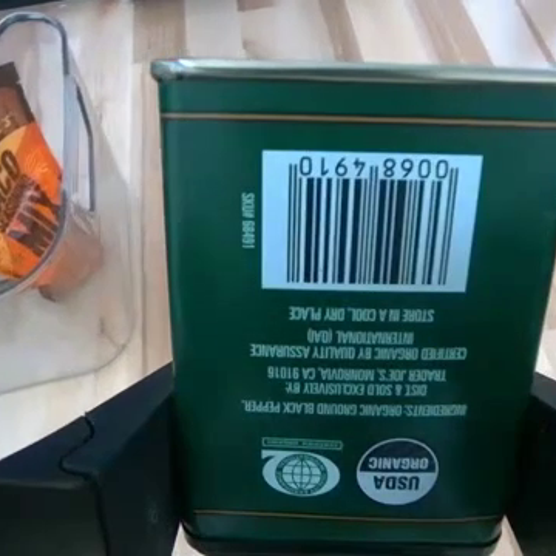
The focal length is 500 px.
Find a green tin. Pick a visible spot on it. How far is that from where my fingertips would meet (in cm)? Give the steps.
Where the fingertips would meet: pixel (341, 370), depth ≈ 11.0 cm
Green tin: pixel (369, 176), depth ≈ 6.4 cm
Ahead = object depth - fingertip depth = 6.4 - 11.0 = -4.6 cm
Right of the fingertips ≈ 0.0 cm
Down from the fingertips ≈ -3.3 cm
Distance = √(ahead² + right² + down²) = √((-4.6)² + 0.0² + (-3.3)²) = 5.7 cm
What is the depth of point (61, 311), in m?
0.291
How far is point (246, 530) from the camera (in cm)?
8.3
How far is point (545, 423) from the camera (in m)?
0.077
